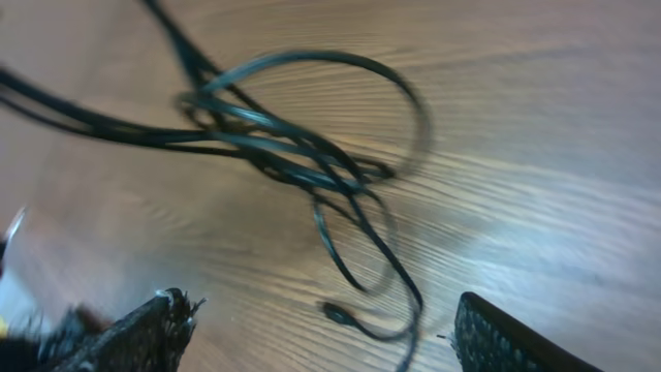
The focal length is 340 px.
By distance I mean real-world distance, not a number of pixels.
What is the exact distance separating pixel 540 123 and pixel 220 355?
16.15 inches

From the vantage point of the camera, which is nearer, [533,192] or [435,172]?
[533,192]

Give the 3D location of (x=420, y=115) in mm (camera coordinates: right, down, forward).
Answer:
(98, -73, 352)

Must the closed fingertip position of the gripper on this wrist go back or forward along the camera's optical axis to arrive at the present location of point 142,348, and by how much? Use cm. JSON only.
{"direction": "back", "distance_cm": 2.6}

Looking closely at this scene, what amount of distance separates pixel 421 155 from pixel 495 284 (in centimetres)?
13.6

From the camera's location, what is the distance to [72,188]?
0.702m

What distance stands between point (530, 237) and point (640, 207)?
0.244 feet

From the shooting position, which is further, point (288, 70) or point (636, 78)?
point (288, 70)

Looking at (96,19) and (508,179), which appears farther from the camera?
(96,19)

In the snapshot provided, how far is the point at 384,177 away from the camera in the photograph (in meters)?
0.351

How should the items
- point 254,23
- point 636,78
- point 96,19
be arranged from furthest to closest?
point 96,19 > point 254,23 > point 636,78

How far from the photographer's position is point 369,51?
41.4cm

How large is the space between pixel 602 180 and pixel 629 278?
0.073 metres

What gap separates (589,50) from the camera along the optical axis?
29.0 cm

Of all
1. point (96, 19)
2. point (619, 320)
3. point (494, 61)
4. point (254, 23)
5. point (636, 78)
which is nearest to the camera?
point (619, 320)

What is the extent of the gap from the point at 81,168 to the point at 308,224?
60.9 cm

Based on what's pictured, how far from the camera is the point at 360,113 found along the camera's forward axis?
1.283 feet

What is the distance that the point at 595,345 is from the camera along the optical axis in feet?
0.759

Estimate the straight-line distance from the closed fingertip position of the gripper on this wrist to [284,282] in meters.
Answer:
0.291

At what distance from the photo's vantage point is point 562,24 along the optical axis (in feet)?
1.011

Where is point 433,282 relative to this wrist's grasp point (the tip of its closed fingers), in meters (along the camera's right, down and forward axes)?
(0.094, 0.052, 0.201)

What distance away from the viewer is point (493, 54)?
1.091 ft

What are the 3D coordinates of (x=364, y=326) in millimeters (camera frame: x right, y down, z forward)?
(34, 133, 315)

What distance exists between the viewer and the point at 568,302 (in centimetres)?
24.5

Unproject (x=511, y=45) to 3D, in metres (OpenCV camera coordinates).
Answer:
(0.181, -0.136, 0.326)

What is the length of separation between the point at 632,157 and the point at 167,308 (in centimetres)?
32.5

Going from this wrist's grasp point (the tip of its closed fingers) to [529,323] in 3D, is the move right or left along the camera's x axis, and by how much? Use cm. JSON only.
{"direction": "right", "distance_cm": 15.4}
